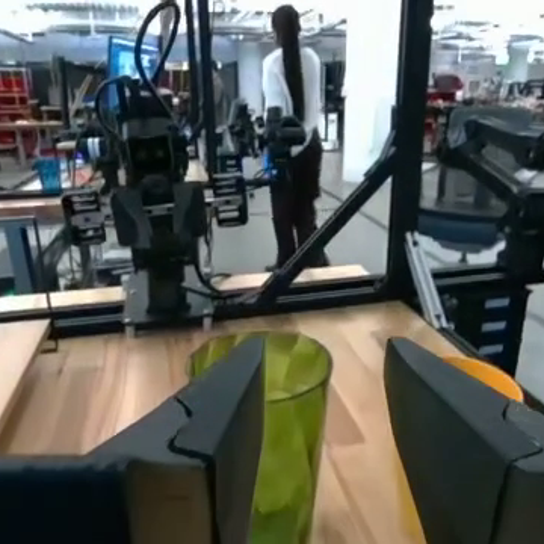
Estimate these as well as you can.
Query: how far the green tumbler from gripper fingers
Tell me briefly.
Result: The distance from the fingertips to the green tumbler is 22.9 cm.
